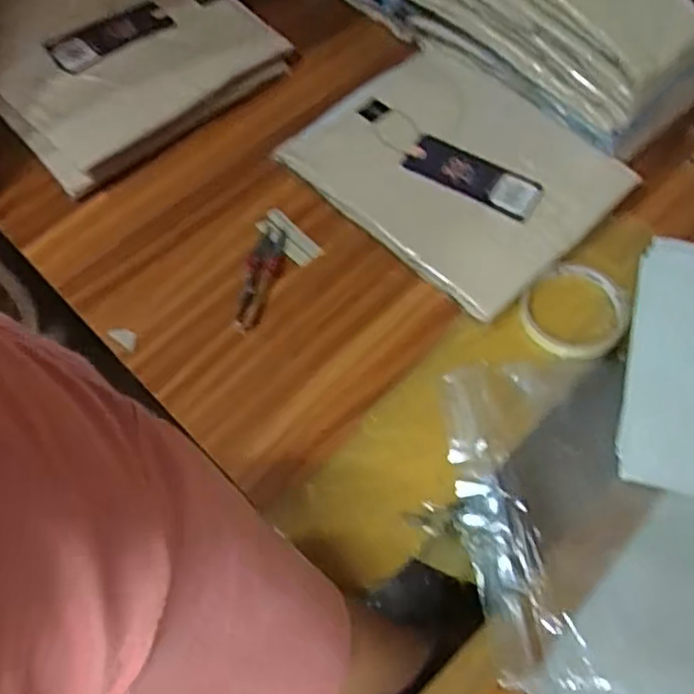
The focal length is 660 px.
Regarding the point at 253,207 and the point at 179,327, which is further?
the point at 253,207

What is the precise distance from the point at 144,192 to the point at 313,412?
0.898 ft

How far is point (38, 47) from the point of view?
0.653 meters

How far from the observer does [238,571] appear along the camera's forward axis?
0.778 feet

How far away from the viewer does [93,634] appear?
0.158m

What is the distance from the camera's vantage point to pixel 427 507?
18.30 inches

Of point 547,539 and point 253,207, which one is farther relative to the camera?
point 253,207

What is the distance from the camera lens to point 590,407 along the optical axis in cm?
49.2

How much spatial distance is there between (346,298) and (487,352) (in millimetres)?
126

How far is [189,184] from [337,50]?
9.36 inches

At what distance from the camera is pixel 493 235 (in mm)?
558

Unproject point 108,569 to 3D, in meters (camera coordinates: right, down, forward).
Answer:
(-0.057, 0.053, 0.156)

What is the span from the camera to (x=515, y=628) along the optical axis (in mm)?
420

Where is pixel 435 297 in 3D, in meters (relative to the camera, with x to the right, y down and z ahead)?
(0.075, -0.042, 0.553)

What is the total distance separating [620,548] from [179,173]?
49.2 cm

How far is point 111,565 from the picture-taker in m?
0.157

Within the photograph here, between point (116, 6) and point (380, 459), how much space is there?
0.553m

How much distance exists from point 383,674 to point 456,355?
9.26 inches

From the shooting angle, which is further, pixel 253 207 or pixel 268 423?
pixel 253 207

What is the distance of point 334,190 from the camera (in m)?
0.586

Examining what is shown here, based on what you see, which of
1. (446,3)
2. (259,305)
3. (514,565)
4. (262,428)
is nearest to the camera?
(514,565)

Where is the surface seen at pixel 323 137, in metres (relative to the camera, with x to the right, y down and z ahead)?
(-0.022, -0.197, 0.615)

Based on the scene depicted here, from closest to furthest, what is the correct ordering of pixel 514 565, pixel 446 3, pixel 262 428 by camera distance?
pixel 514 565
pixel 262 428
pixel 446 3
